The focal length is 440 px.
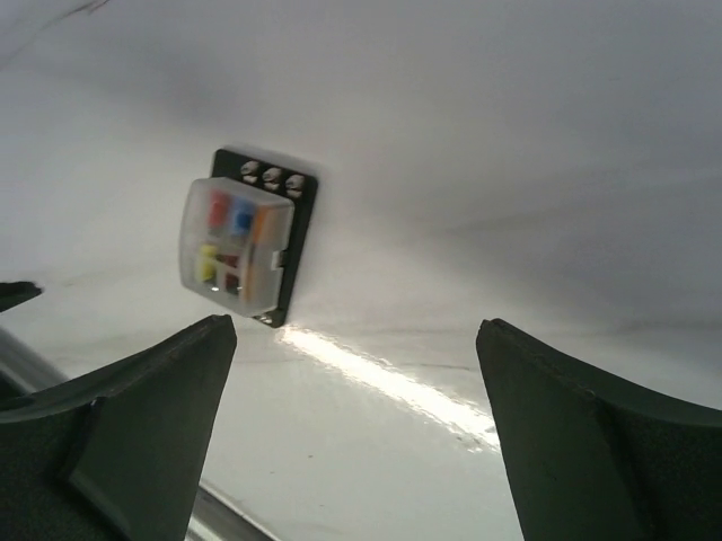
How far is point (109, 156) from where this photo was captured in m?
0.299

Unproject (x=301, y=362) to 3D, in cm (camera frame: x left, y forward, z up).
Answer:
(3.5, 24.6, -4.9)

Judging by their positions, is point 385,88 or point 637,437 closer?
point 637,437

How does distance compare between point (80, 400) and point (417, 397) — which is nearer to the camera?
point (80, 400)

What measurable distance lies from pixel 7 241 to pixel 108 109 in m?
0.172

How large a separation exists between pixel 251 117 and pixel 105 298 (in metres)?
0.178

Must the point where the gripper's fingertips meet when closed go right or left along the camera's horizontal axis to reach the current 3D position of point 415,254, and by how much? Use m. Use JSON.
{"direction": "right", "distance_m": 0.030}

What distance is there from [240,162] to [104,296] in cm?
16.1

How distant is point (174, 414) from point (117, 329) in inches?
9.88

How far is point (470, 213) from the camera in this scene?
0.644ft

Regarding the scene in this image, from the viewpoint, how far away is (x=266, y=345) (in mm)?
255

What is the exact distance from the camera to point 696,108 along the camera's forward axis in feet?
0.515

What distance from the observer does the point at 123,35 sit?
0.281 m

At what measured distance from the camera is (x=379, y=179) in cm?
21.4

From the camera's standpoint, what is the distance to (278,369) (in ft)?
0.831

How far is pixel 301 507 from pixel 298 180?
0.186 metres

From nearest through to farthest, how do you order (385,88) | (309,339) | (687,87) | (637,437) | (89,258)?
(637,437) → (687,87) → (385,88) → (309,339) → (89,258)

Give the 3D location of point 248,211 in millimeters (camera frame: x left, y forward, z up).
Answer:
(56, 215, 30)

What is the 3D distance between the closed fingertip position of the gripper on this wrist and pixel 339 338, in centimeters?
8.6

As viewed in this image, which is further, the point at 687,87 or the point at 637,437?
the point at 687,87

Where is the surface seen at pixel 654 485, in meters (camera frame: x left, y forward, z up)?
(-0.041, 0.062, -0.030)

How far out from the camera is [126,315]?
308mm

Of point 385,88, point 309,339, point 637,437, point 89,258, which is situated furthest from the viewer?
point 89,258

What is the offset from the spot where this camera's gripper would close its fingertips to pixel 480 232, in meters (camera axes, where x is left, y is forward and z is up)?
(-0.057, 0.046, 0.036)

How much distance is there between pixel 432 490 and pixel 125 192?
264 mm

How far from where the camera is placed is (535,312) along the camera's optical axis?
0.189 metres

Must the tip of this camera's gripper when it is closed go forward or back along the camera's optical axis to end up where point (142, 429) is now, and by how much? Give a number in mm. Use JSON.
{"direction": "back", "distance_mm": 62}
